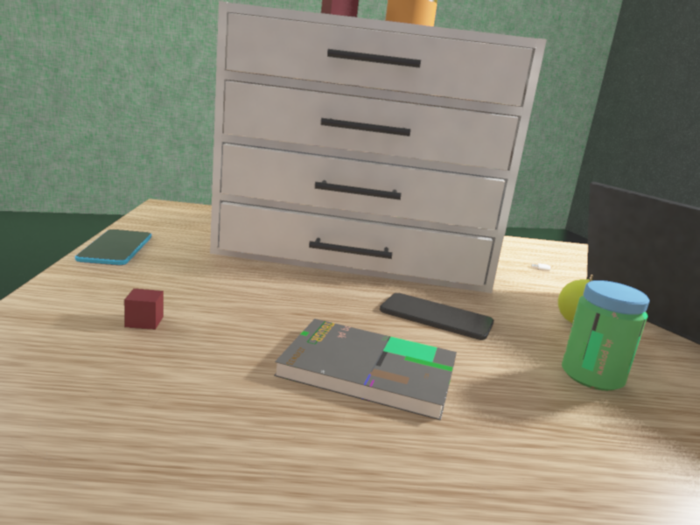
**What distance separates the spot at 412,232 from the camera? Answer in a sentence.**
In camera coordinates, the spot at 412,232 has a depth of 86.2 centimetres.

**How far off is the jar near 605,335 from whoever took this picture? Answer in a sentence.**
In this image, the depth of the jar near 605,335 is roughly 60.5 centimetres.

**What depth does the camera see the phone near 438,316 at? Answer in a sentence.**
The camera is separated from the phone near 438,316 by 75.7 centimetres.

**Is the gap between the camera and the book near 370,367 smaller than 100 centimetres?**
yes

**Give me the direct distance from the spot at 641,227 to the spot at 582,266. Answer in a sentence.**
A straight line from the spot at 641,227 to the spot at 582,266 would be 31.7 centimetres long.

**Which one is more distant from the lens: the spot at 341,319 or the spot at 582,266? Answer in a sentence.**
Of the pair the spot at 341,319 and the spot at 582,266, the one farther out is the spot at 582,266.

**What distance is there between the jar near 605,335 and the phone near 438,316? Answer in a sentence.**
Between the jar near 605,335 and the phone near 438,316, the distance is 22.0 centimetres.

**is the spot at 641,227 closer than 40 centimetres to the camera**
no

